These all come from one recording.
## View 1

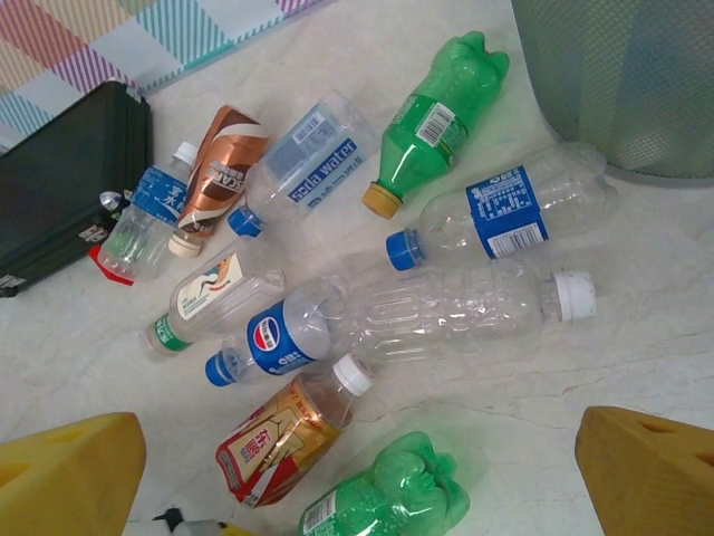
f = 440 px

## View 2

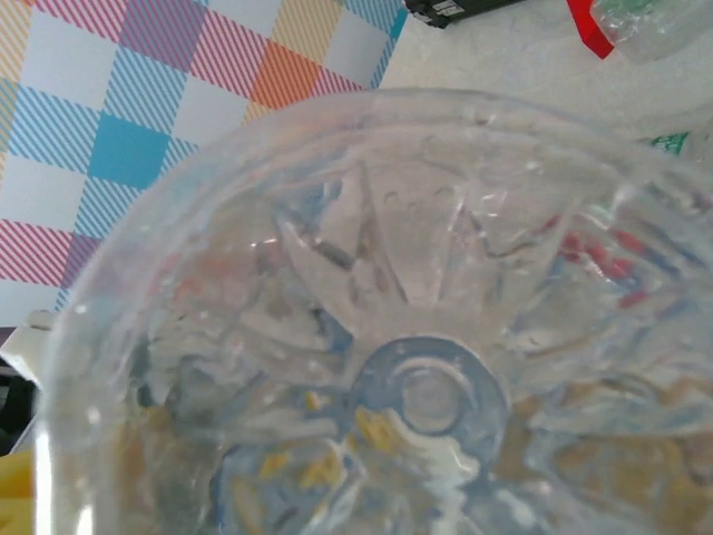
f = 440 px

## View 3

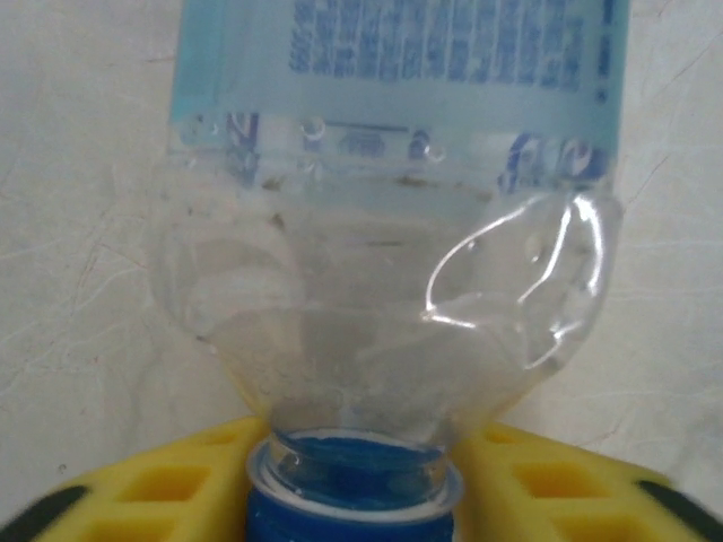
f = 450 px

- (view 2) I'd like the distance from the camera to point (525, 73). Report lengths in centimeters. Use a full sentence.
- Relative to the camera, point (525, 73) sits at a depth of 42.4 cm.
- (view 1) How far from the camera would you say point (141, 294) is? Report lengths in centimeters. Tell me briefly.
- The camera is separated from point (141, 294) by 51.2 cm.
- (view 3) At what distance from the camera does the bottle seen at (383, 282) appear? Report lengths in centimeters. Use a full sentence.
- Seen from the camera, the bottle seen at (383, 282) lies at a depth of 8.3 cm.
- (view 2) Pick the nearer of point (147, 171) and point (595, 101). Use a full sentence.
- Of point (147, 171) and point (595, 101), the shallower in depth is point (595, 101).
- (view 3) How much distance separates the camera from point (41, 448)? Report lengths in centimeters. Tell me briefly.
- The scene depth at point (41, 448) is 10.1 cm.
